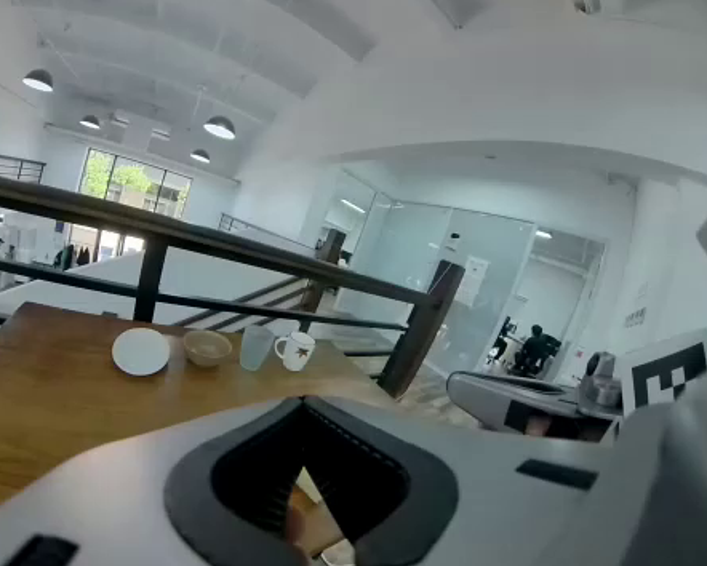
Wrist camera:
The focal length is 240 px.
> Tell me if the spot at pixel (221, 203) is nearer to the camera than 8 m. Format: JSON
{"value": true}
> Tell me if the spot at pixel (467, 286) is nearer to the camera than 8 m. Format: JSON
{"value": true}
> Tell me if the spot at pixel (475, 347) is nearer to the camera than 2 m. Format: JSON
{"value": false}
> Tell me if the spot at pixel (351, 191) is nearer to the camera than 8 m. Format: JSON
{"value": true}
